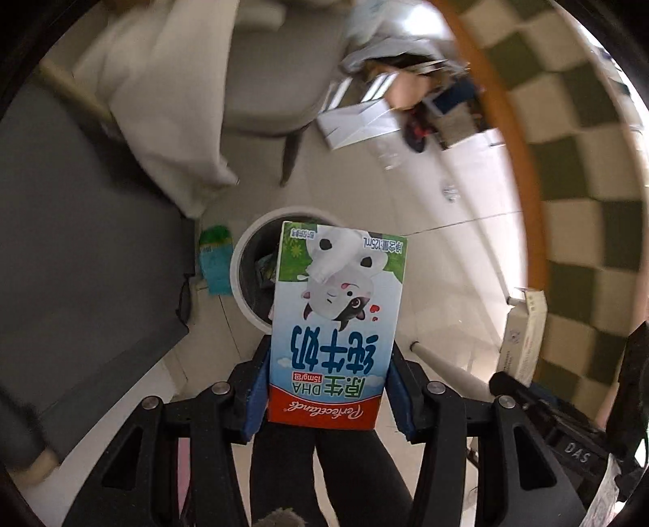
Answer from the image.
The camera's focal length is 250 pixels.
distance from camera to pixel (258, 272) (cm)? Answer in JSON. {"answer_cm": 60.0}
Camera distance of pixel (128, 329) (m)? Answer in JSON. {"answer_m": 0.305}
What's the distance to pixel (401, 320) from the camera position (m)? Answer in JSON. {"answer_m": 0.795}
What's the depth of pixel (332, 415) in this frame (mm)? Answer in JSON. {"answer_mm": 101}
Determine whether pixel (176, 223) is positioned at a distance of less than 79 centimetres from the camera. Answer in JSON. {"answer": true}
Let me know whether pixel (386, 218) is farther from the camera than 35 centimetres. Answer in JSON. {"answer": true}
